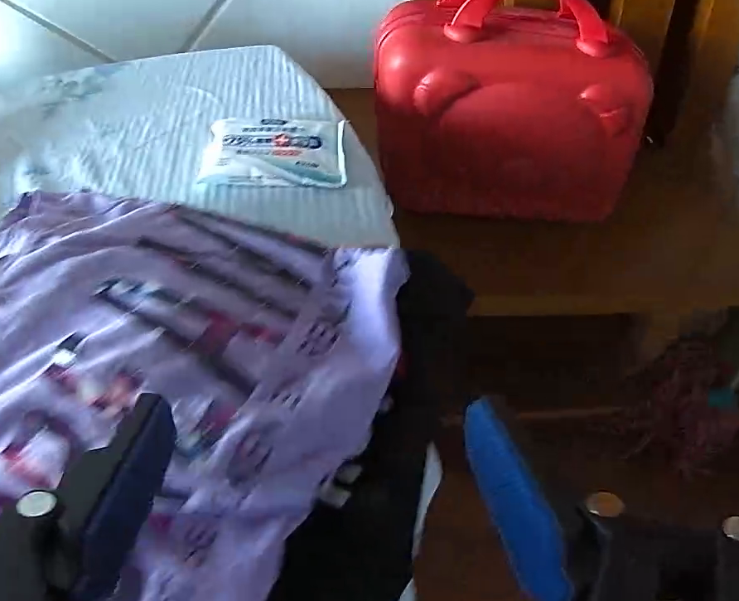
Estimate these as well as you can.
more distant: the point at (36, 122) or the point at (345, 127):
the point at (36, 122)
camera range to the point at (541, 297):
51.2 centimetres
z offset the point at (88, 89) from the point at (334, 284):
25.4 centimetres
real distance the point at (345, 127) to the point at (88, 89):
32.7 centimetres
